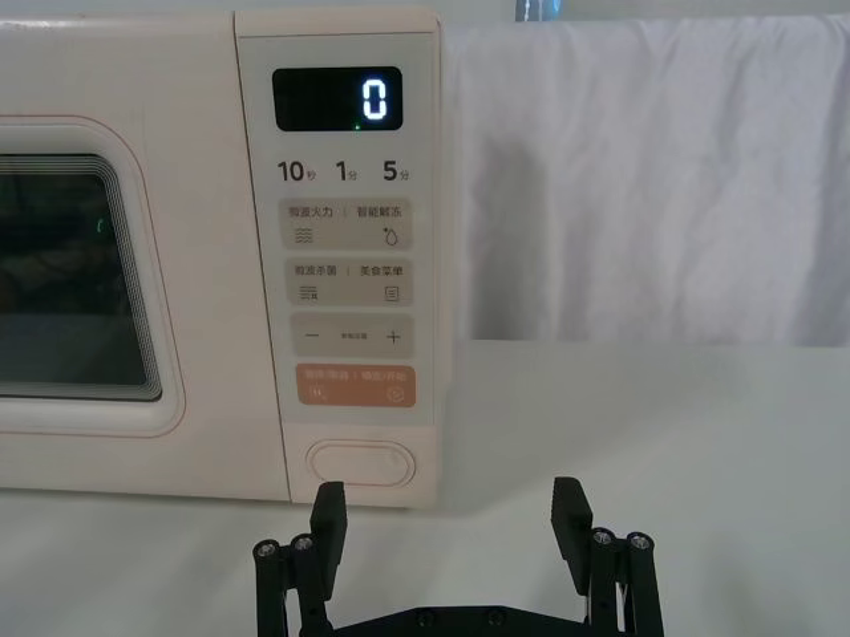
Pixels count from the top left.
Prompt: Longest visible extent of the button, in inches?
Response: 2 in

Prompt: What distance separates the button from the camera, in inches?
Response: 11 in

